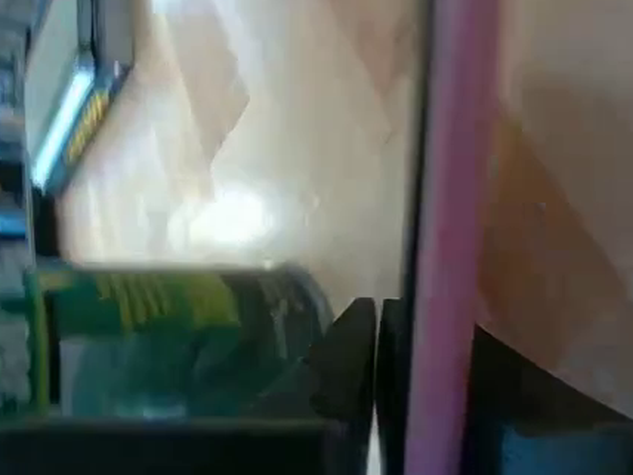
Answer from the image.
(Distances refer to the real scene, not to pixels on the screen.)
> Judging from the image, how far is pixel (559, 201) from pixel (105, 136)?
13.8 inches
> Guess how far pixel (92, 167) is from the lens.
15.6 inches
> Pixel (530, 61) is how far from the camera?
4.4 inches
